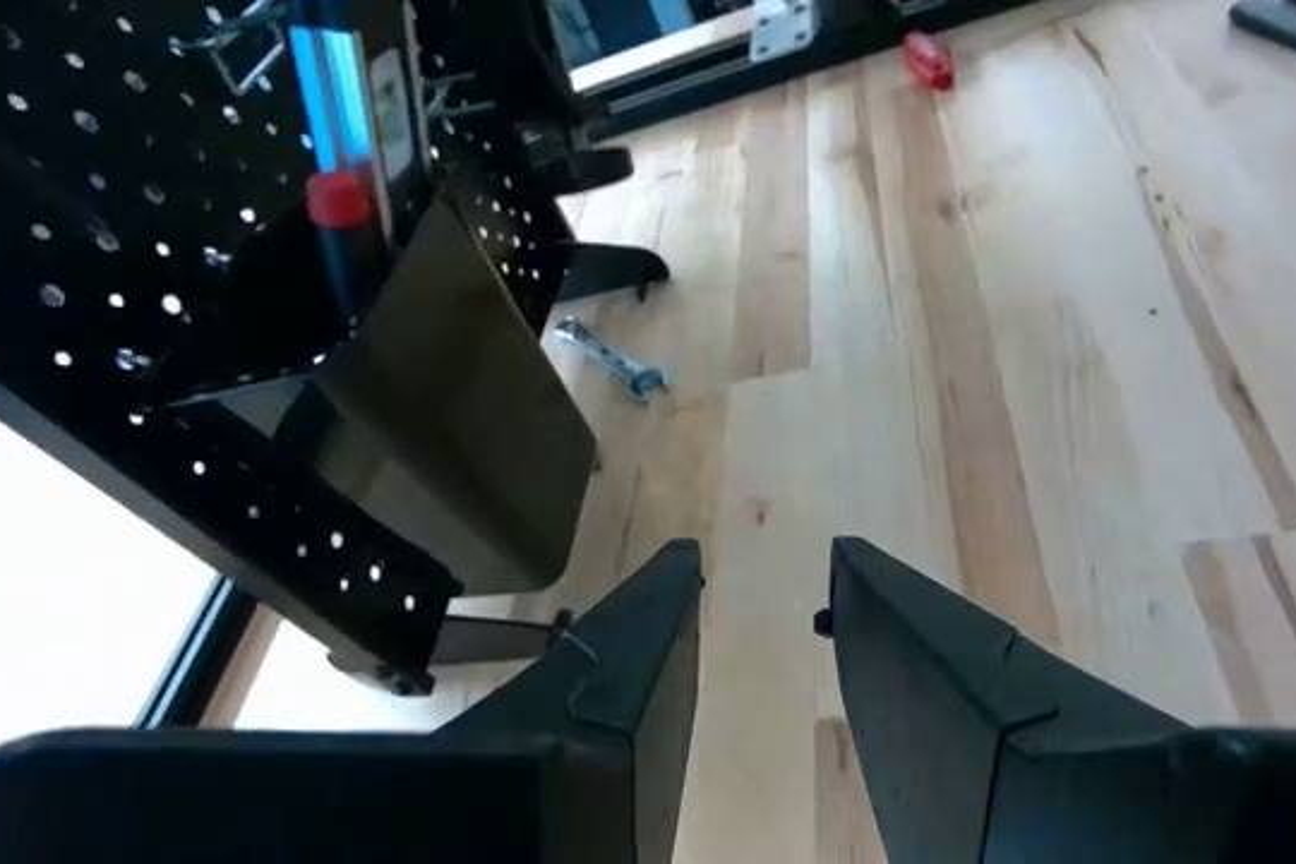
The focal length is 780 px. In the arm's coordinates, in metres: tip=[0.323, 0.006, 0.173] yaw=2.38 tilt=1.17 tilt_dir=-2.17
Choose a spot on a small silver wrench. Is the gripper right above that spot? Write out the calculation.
Small silver wrench: at (610, 361)
Going straight down, the gripper lands: below the image
Error right in the image ~ -0.134 m
Error up in the image ~ 0.291 m
Image right, in the arm's axes = (cos(yaw), sin(yaw)) = (cos(2.38), sin(2.38)) = (-0.724, 0.690)
Image up, in the arm's axes = (-sin(yaw), cos(yaw)) = (-0.690, -0.724)
Move = error right * image right + error up * image up = -0.134 * (-0.724, 0.690) + 0.291 * (-0.690, -0.724) = (-0.104, -0.303) m
Target = tip + move = (0.323, 0.006) + (-0.104, -0.303) = (0.219, -0.297) m
Distance to move = sqrt((-0.104)**2 + (-0.303)**2) = 0.320 m
Lined up (within 0.02 m)? 0.320 >= 0.02, so no
